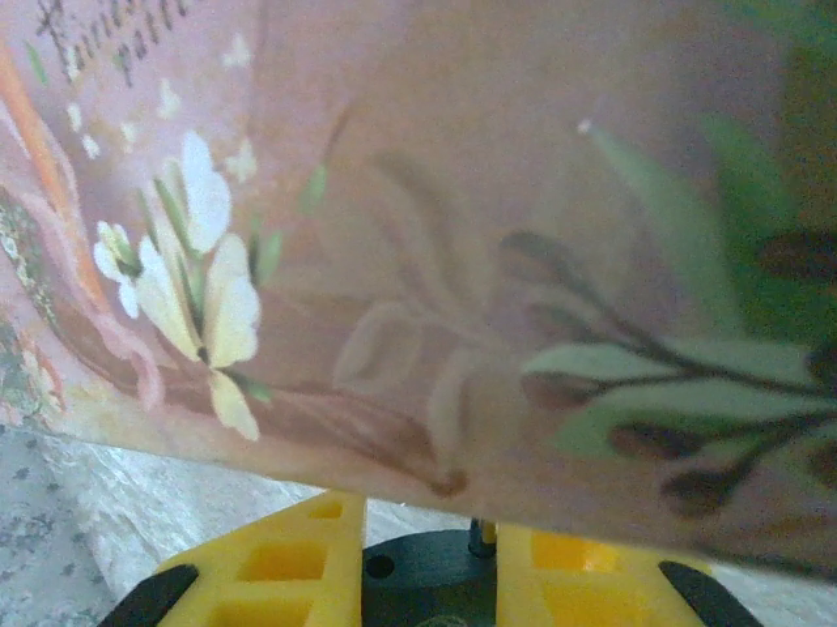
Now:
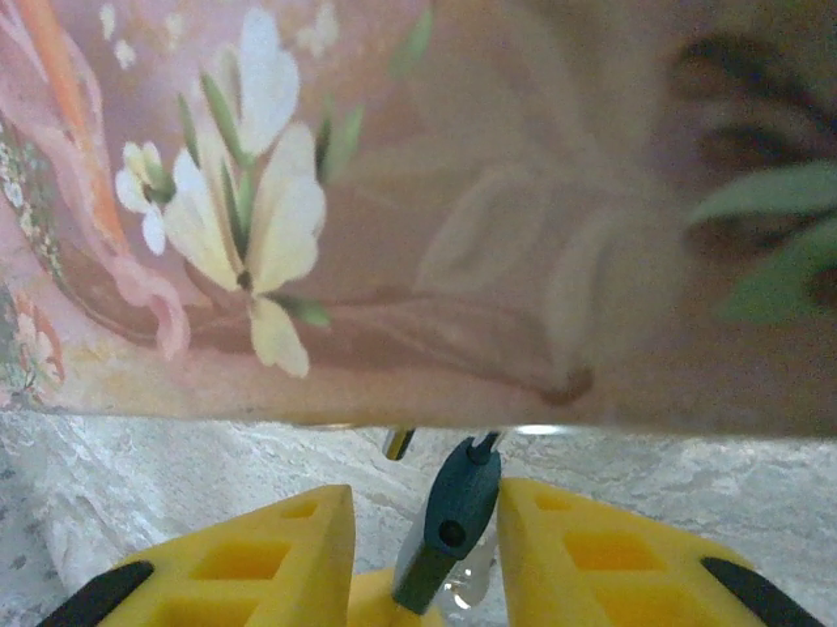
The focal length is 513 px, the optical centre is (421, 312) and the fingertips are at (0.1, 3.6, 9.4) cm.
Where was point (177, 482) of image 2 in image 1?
[213, 513]
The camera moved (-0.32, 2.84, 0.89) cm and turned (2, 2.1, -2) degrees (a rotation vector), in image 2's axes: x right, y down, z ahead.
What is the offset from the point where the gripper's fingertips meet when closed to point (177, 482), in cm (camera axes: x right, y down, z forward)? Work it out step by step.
Match in image 1: (213, 513)
Lens distortion: small
With the camera's turn undone = (213, 513) rotated by (-2, -2.1, 2) degrees = (180, 529)
Disparity in y = 529 - 482 = 47 px
Pixels from centre = 529 - 312 = 217 px
Depth = (focal length * move down - pixels from centre * move ahead) / disparity = (513 * 2.84 - 217 * 0.89) / 47 = (1456.92 - 193.13) / 47 = 1263.79 / 47 = 26.9 cm
Right of the camera ≈ -13.0 cm
Down from the camera ≈ 9.1 cm
From the fingertips = (right, down, depth) - fingertips = (-13.0, 9.1, 26.9) - (0.1, 3.6, 9.4) = (-13.1, 5.5, 17.5) cm
Would the fingertips close on that exact spot? no
